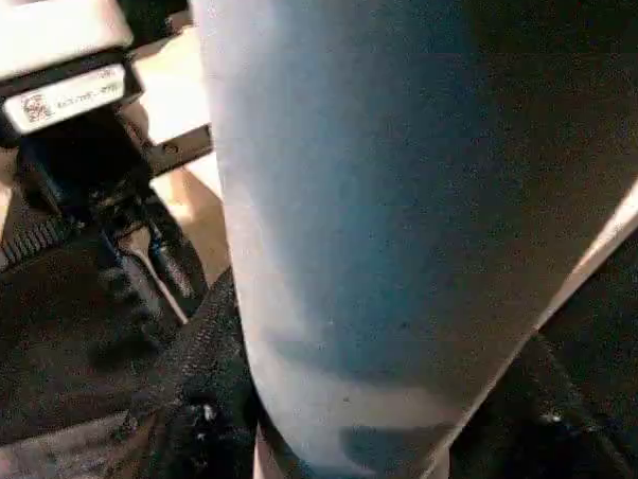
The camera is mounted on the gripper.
Between the tube at 383,217 and point 225,304, which is further from where the shot was taken?
Answer:
point 225,304
Between point 351,218 and point 546,385, which is further from where the shot was taken?
Answer:
point 546,385
Between point 606,391 and point 373,454, which is further from where the shot was taken?
Answer:
point 606,391
Using depth, how far is the tube at 383,217 from point 606,391, in centimetres? Number only.
Answer:
22.1
